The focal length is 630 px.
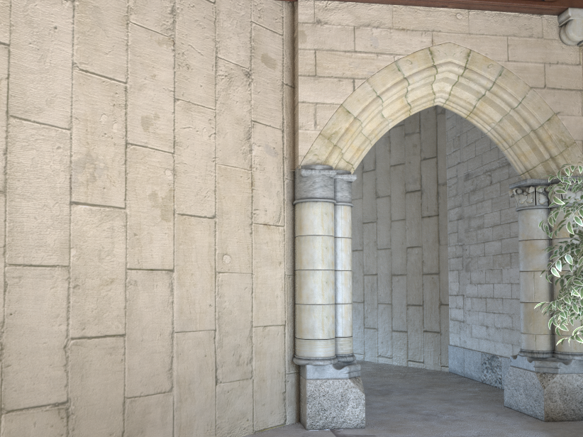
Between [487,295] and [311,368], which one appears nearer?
[311,368]

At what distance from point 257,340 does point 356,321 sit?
4.27 metres

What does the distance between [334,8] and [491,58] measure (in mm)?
1199

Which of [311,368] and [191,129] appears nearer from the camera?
[191,129]

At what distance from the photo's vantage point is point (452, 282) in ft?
22.7

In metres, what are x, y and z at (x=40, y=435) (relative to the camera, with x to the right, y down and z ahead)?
(-1.17, 1.02, 2.88)

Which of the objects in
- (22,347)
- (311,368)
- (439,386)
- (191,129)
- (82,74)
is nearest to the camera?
(22,347)

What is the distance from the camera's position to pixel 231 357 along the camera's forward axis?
3.87 metres

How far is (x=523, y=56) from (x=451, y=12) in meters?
0.62

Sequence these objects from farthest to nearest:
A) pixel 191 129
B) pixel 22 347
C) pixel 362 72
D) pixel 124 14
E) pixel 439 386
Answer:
pixel 439 386, pixel 362 72, pixel 191 129, pixel 124 14, pixel 22 347

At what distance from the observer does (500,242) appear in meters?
5.87

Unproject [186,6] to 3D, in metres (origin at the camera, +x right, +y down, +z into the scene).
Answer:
(-0.63, -1.26, 3.80)

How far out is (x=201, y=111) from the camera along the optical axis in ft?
12.6

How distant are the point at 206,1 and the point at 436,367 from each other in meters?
4.87

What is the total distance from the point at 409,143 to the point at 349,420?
431cm

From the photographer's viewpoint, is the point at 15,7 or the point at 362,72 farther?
the point at 362,72

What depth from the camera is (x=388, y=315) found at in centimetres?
772

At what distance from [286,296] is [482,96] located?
2069 mm

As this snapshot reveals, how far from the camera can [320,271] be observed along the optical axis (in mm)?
4195

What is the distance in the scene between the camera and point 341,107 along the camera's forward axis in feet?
14.4

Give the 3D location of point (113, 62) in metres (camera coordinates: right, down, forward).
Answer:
(-0.94, -0.82, 3.37)

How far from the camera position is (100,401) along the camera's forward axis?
3.13 metres

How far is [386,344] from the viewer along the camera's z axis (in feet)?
25.3
